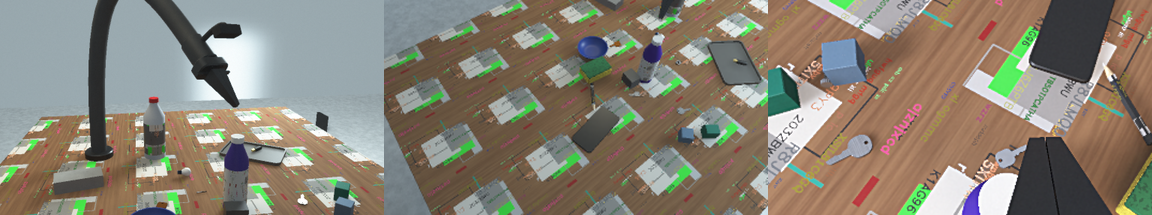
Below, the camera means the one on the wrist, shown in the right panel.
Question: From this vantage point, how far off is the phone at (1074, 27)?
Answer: 18.2 inches

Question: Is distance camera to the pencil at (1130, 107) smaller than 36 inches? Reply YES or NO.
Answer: YES

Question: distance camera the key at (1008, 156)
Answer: 16.0 inches

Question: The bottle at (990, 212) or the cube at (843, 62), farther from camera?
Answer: the cube

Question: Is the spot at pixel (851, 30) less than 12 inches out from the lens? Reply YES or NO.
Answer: NO

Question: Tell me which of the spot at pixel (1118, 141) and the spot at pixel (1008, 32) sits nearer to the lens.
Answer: the spot at pixel (1118, 141)

